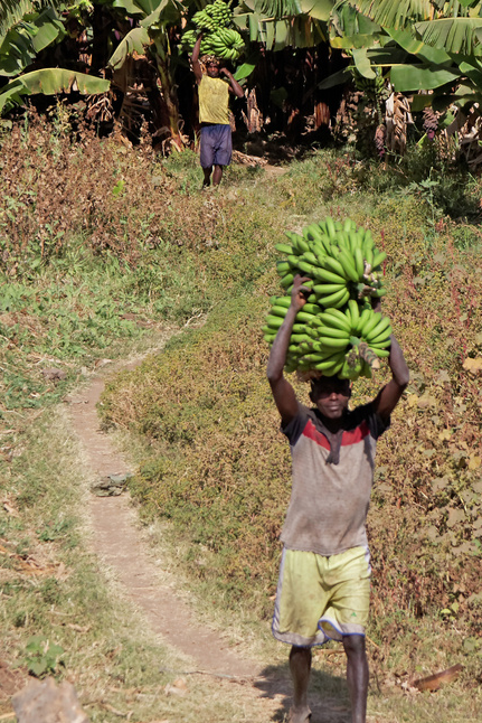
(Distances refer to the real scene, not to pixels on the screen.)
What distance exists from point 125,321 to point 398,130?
9543mm

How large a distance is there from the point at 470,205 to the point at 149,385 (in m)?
9.39

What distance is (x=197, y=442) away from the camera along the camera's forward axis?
18808mm

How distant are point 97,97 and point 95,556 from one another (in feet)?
73.1

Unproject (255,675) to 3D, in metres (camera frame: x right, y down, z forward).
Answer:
(0.08, 1.78, 13.49)

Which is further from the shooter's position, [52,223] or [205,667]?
[52,223]

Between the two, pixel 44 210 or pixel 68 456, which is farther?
pixel 44 210

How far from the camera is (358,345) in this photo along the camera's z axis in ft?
33.5

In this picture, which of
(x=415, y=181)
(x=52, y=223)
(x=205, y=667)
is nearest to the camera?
(x=205, y=667)

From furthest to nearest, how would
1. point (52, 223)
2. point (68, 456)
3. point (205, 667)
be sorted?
1. point (52, 223)
2. point (68, 456)
3. point (205, 667)

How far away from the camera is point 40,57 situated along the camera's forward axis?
3817cm

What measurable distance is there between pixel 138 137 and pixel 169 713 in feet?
84.2

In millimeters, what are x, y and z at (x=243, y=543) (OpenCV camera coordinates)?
(15, 1240, 16233)

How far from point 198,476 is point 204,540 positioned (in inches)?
52.8

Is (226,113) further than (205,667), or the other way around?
(226,113)

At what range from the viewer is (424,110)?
32.7 m

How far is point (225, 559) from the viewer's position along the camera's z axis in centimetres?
1610

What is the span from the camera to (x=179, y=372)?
2100cm

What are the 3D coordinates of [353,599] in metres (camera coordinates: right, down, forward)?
(0.52, 1.10, 11.00)

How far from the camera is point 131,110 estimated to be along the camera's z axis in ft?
121

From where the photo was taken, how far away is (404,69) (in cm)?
2727

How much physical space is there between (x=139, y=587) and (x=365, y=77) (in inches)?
682

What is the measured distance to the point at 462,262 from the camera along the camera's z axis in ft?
73.6
